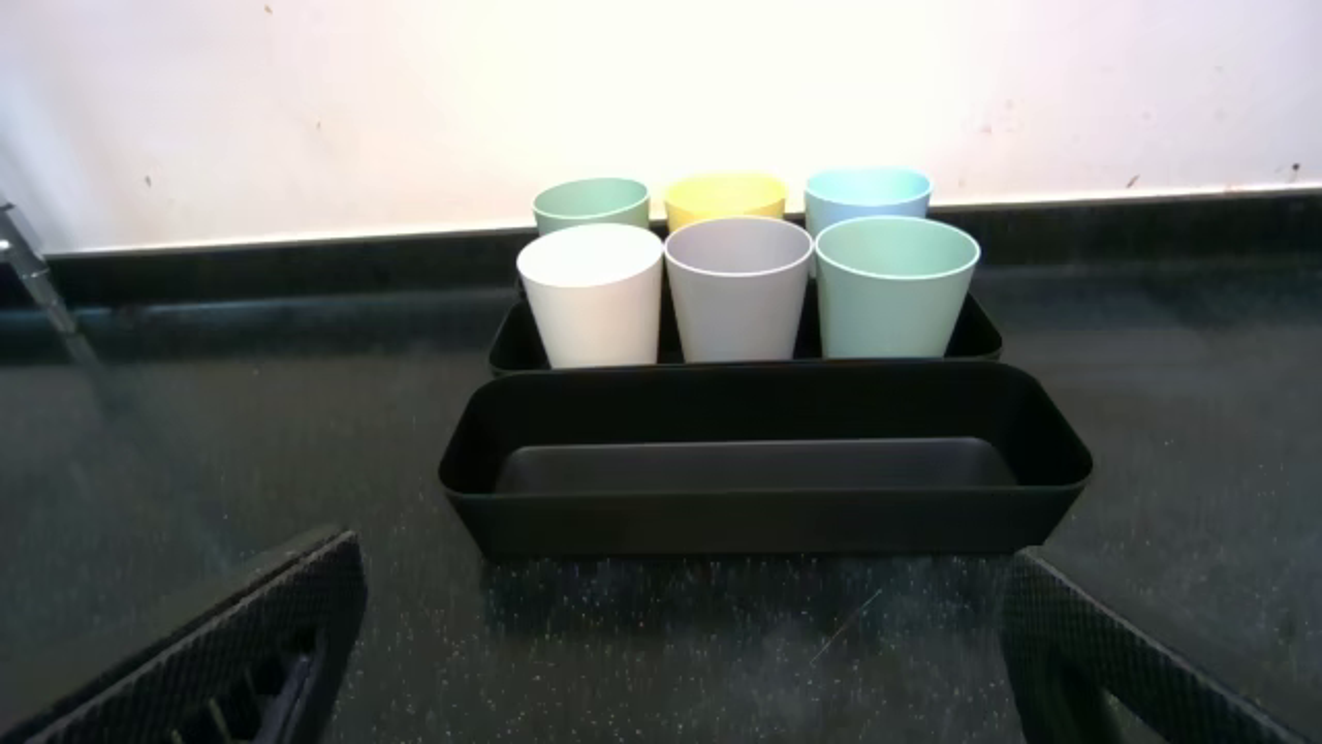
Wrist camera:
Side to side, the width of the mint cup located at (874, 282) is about 0.07 m.
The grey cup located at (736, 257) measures 0.06 m across.
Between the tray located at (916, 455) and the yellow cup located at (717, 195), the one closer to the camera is the tray.
